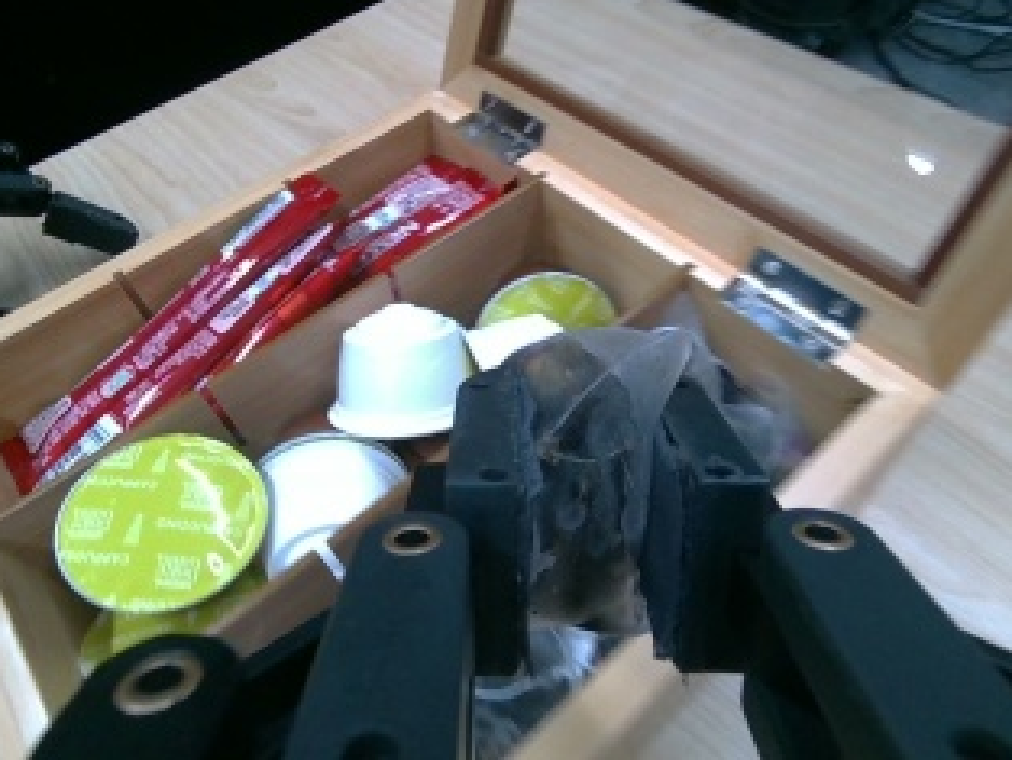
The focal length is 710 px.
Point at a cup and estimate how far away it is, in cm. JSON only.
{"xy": [402, 357], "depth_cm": 21.3}
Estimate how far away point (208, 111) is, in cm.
44.5
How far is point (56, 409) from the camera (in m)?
0.243
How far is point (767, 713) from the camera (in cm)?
6.7
